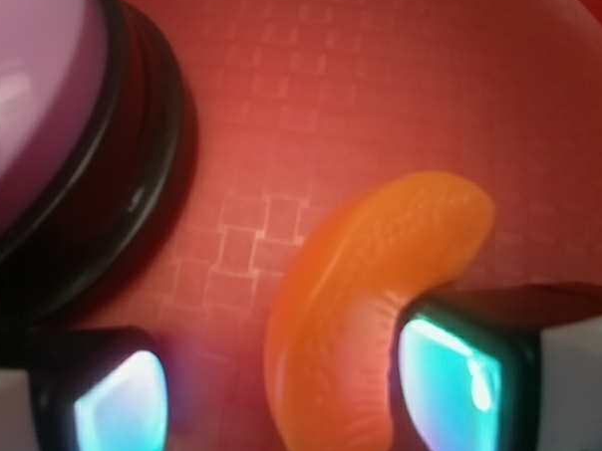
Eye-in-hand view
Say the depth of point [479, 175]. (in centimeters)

It's roughly 7.8 cm from the lens.

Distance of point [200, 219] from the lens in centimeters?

Somewhere near 7.2 cm.

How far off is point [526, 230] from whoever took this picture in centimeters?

Approximately 7.5 cm.

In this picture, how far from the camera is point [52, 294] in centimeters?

I'd estimate 5.9 cm.

